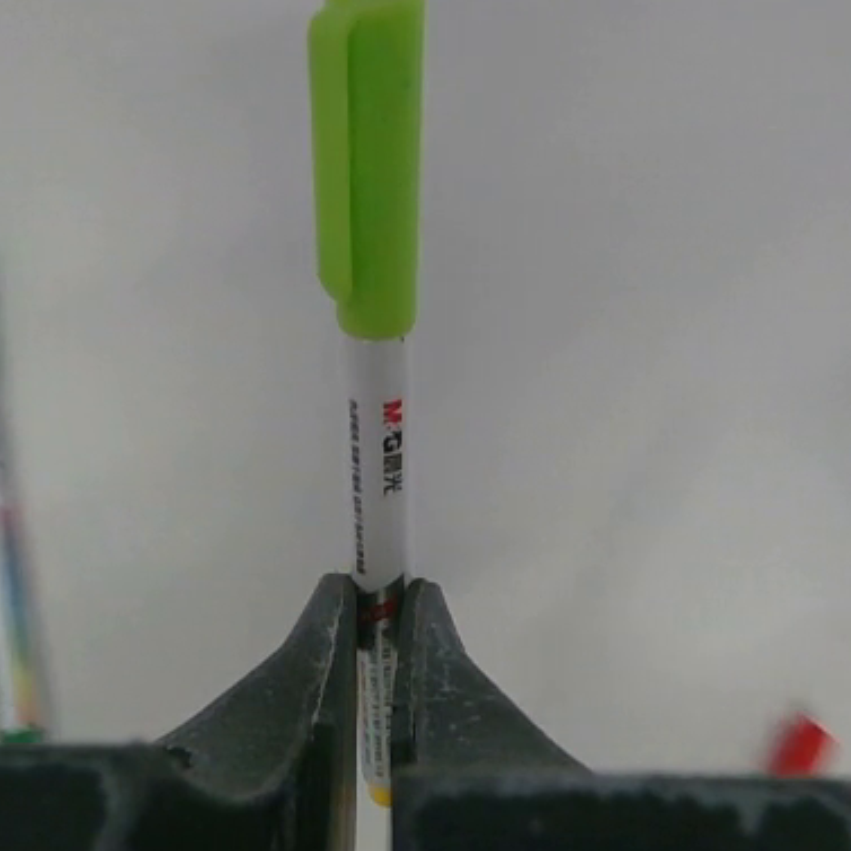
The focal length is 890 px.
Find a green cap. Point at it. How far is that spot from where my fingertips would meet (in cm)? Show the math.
Where the fingertips would meet: pixel (433, 607), depth ≈ 14.9 cm
Green cap: pixel (366, 32), depth ≈ 9.3 cm
Forward = object depth − fingertip depth = 9.3 − 14.9 = -5.6 cm
Right of the fingertips ≈ -0.8 cm
Down from the fingertips ≈ -6.8 cm
Distance = √(forward² + right² + down²) = √((-5.6)² + (-0.8)² + (-6.8)²) = 8.8 cm
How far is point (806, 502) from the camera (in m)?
0.282
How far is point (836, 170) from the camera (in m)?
0.307
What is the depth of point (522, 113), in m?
0.287
